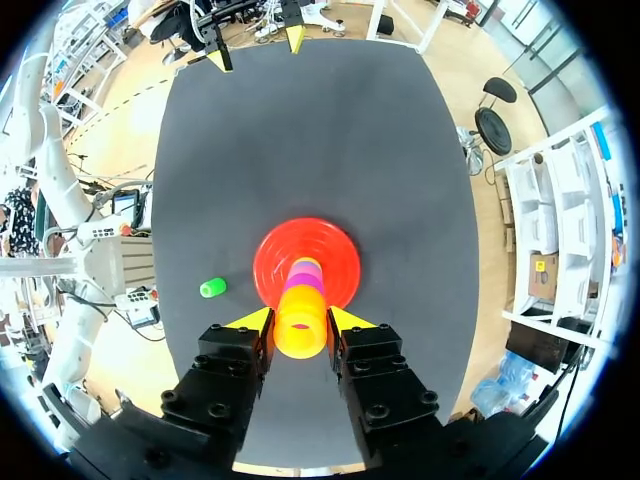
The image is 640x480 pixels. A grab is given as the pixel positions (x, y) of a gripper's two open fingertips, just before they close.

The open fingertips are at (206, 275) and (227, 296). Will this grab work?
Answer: Yes

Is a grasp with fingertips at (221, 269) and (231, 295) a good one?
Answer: No

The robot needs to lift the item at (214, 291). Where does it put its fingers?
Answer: [[210, 274], [220, 299]]

